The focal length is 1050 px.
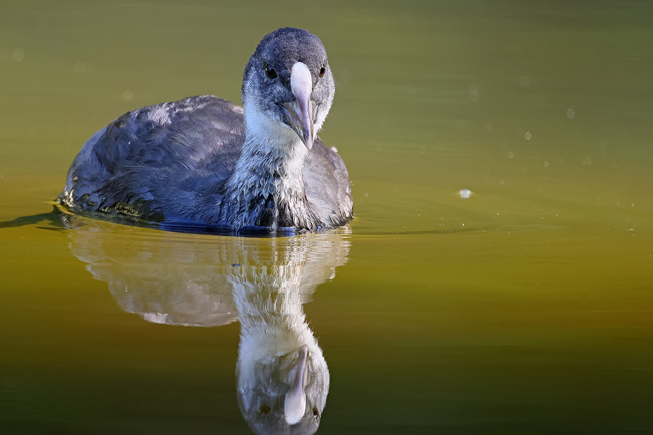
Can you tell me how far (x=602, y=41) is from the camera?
12.1 metres

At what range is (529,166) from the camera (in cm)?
757

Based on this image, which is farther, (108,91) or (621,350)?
(108,91)

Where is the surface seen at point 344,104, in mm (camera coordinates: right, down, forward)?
(160, -1001, 9356)

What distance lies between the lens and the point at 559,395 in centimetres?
369

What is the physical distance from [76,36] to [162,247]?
6.77 meters

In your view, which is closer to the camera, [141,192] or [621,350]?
[621,350]

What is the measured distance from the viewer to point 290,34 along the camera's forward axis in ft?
18.7

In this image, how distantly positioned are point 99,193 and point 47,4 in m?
7.06

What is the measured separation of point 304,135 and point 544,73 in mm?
5892

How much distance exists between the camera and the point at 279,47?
222 inches

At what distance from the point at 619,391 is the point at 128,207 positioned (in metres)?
3.39

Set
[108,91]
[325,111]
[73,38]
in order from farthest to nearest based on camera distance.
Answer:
[73,38]
[108,91]
[325,111]

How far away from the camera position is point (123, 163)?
6.52 m

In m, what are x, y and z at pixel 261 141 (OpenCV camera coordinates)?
(-0.38, -0.44, 6.05)

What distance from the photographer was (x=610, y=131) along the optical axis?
8.51m

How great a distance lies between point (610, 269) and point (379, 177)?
7.88 feet

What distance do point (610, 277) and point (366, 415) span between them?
6.79ft

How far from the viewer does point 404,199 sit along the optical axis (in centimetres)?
674

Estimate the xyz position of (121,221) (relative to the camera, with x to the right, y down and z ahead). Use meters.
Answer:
(-1.18, 0.02, 6.04)

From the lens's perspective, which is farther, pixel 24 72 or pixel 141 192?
pixel 24 72

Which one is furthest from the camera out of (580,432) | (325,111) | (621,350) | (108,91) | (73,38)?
(73,38)

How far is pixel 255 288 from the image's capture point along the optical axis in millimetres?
4705
